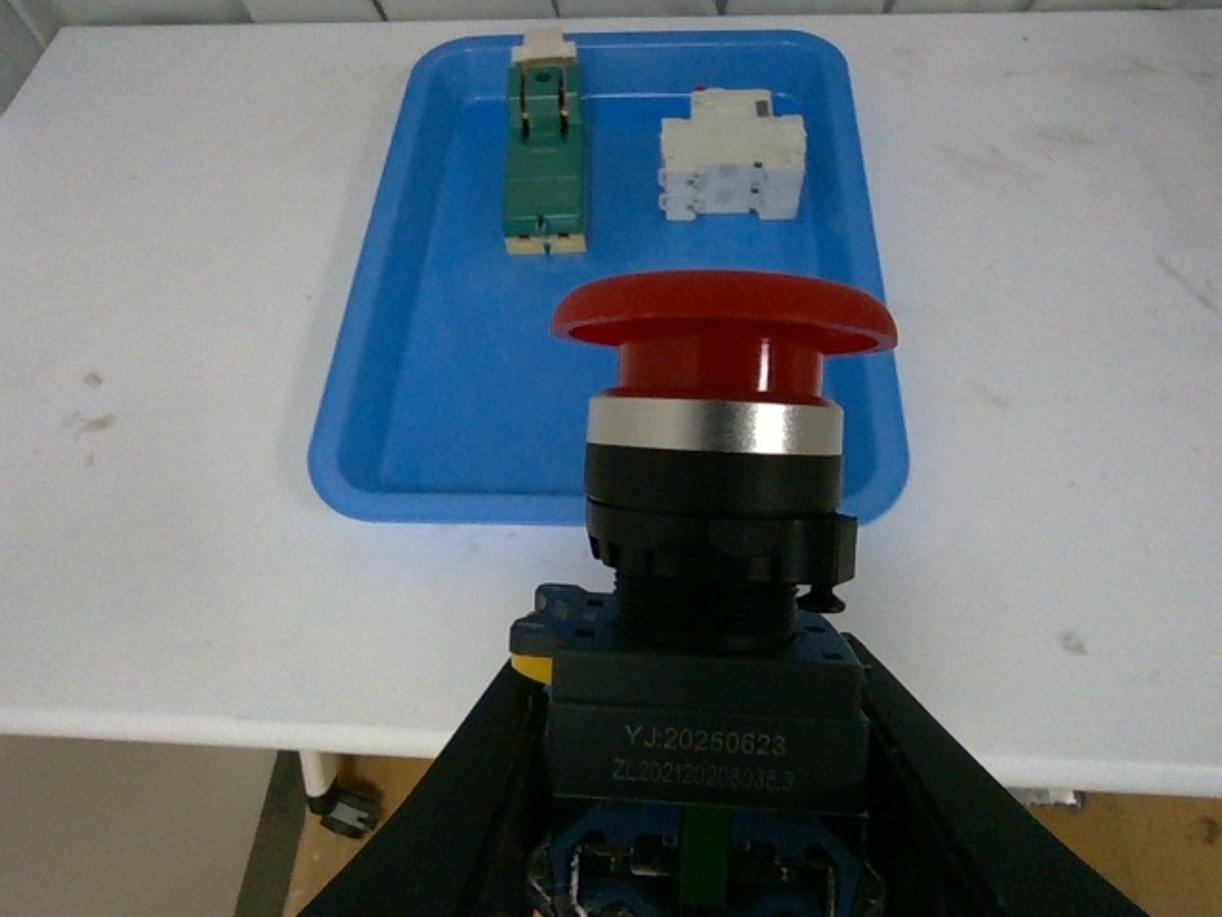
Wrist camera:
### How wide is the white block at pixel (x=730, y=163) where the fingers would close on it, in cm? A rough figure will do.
Around 8 centimetres across.

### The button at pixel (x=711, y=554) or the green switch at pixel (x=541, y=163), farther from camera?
Looks like the green switch.

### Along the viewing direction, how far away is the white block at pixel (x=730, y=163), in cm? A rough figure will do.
Roughly 41 centimetres from the viewpoint.

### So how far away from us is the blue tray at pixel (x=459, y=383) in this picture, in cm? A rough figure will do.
Estimated at 40 centimetres.

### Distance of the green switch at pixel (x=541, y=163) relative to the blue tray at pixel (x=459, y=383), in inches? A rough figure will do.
~5 inches

